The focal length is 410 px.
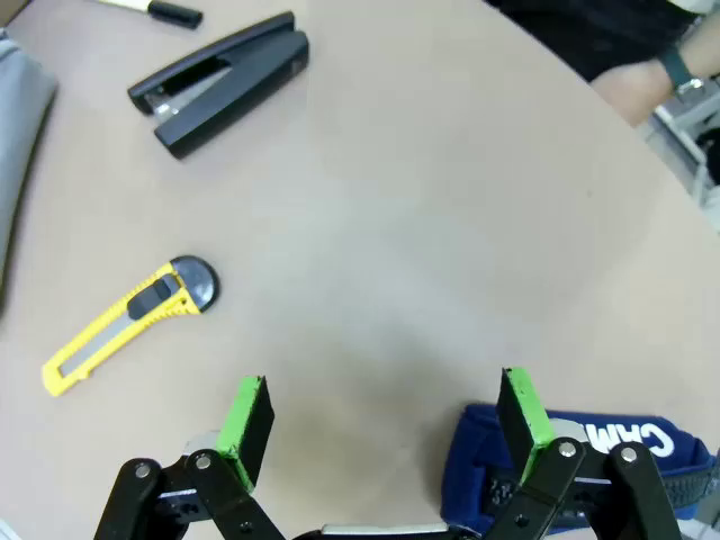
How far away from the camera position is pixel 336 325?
24.7cm

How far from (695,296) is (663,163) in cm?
12.6

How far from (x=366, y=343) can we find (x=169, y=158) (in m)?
0.176

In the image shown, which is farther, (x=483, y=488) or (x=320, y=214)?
(x=320, y=214)

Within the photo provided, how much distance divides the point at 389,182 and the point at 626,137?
223 mm

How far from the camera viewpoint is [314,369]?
0.243 meters

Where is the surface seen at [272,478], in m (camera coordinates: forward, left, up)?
(0.233, 0.055, -0.126)

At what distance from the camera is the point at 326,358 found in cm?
24.4

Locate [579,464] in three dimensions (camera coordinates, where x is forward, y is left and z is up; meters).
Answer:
(0.081, -0.052, -0.044)

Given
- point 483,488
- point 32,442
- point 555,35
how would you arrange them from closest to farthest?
point 483,488 < point 32,442 < point 555,35

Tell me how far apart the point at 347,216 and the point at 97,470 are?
24.3 cm

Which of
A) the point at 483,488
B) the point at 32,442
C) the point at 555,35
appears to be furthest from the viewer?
the point at 555,35

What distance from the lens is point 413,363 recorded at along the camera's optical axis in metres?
0.250

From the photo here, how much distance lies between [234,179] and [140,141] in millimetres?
77

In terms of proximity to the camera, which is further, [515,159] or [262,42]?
[515,159]

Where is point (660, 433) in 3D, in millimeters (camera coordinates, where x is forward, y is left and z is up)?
(241, -233, -120)

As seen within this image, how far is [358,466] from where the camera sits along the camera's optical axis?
0.240m

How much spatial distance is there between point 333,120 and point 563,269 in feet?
0.623

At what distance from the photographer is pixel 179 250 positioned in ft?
0.786

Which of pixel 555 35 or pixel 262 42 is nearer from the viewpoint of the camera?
pixel 262 42

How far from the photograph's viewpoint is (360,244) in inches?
9.98

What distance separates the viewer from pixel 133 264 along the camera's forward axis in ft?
0.771

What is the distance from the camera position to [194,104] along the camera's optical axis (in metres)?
0.222
